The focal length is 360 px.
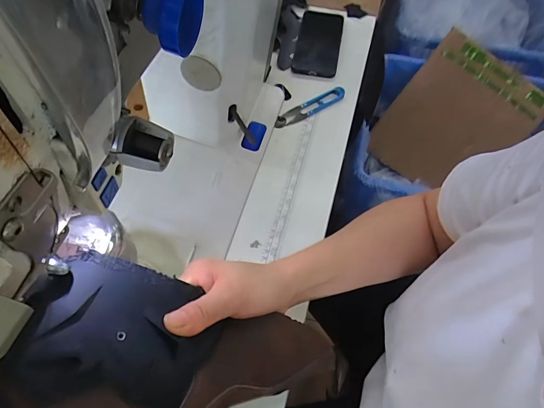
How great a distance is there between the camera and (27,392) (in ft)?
0.672

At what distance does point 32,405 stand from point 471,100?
1135 millimetres

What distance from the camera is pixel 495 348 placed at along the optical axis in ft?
0.793

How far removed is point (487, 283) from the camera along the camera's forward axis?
260mm

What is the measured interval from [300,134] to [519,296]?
39.5 centimetres

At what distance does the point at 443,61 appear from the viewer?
94.0 centimetres

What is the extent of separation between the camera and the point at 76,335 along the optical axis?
226mm

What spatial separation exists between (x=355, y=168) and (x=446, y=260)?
0.432 meters

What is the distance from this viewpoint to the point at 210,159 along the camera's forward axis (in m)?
0.517

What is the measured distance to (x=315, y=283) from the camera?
33.0 cm

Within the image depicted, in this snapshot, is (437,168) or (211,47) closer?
(211,47)

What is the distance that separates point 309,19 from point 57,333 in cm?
77.3

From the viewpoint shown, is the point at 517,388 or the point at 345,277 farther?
the point at 345,277

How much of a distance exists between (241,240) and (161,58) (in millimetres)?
237

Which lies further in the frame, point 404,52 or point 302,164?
point 404,52

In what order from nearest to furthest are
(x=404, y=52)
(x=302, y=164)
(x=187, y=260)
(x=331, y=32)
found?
(x=187, y=260), (x=302, y=164), (x=331, y=32), (x=404, y=52)

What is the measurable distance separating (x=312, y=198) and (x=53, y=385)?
0.376 metres

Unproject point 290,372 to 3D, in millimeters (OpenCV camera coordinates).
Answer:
(17, 150, 318)

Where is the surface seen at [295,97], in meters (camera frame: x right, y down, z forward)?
(0.041, -0.182, 0.611)

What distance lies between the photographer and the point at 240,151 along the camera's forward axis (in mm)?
537

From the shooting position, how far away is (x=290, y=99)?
0.616 meters

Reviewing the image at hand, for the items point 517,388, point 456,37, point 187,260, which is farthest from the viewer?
point 456,37

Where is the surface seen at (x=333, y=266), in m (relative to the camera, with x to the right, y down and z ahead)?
(0.058, 0.059, 0.337)
